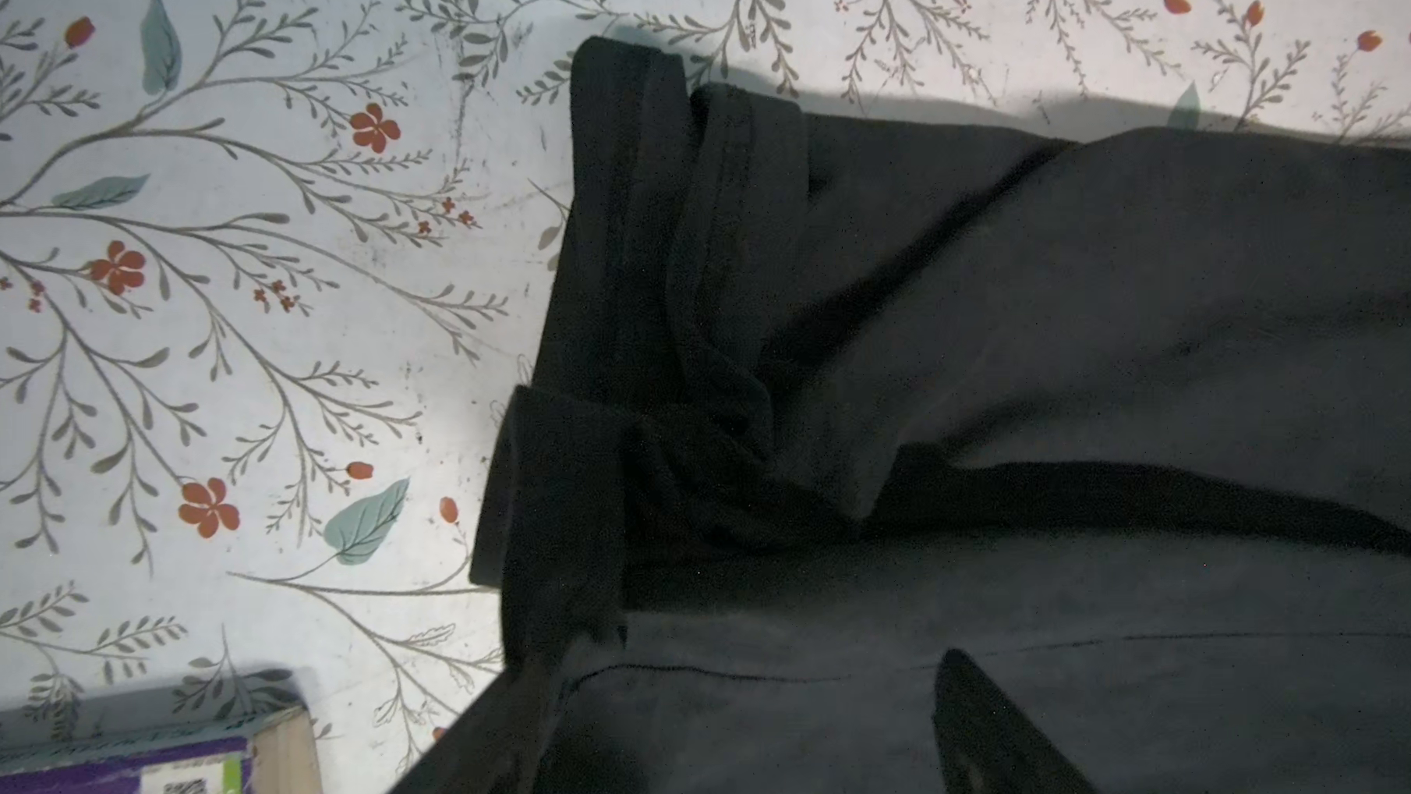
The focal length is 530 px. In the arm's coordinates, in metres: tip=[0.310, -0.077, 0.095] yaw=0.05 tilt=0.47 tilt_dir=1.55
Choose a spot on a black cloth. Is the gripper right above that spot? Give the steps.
Black cloth: at (1044, 405)
Going straight down, the gripper lands at: (722, 545)
Offset right in the image ≈ 0.100 m
Offset up in the image ≈ 0.044 m
Image right, in the arm's axes = (cos(yaw), sin(yaw)) = (cos(0.05), sin(0.05)) = (0.999, 0.050)
Image up, in the arm's axes = (-sin(yaw), cos(yaw)) = (-0.050, 0.999)
Move = offset right × image right + offset up × image up = 0.100 × (0.999, 0.050) + 0.044 × (-0.050, 0.999) = (0.098, 0.049) m
New position = tip + move = (0.310, -0.077) + (0.098, 0.049) = (0.408, -0.028) m
Length of the move = √(0.098² + 0.049²) = 0.110 m
Lined up (within 0.02 m)? 0.110 ≥ 0.02, so no
